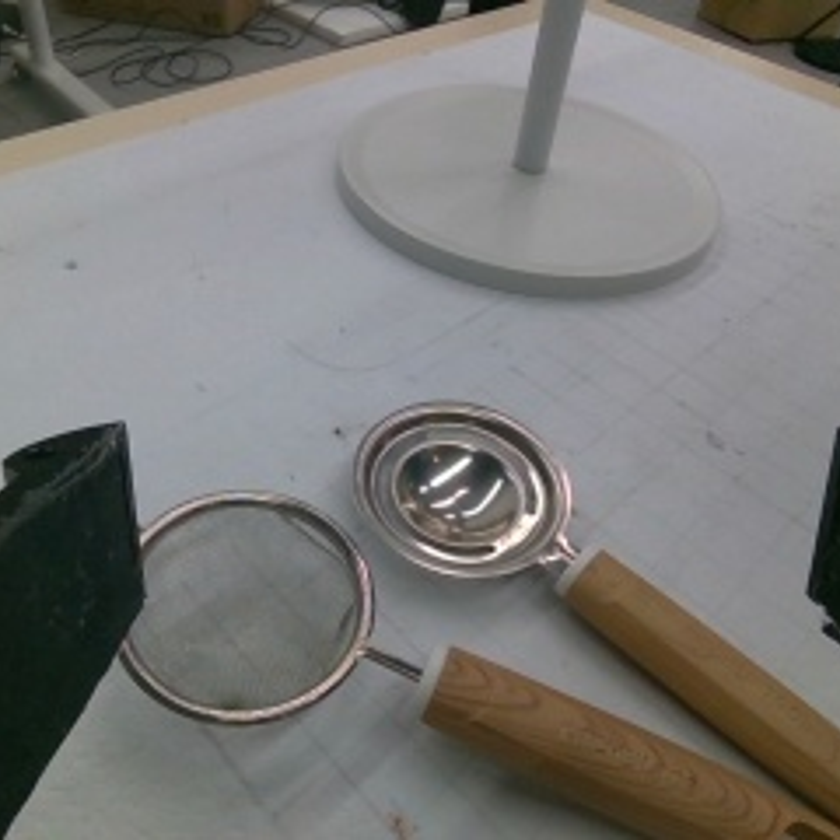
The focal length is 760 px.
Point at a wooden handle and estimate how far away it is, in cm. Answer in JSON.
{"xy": [684, 656], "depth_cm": 21.0}
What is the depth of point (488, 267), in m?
0.348
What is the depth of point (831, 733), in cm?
20.0
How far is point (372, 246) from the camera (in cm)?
36.7
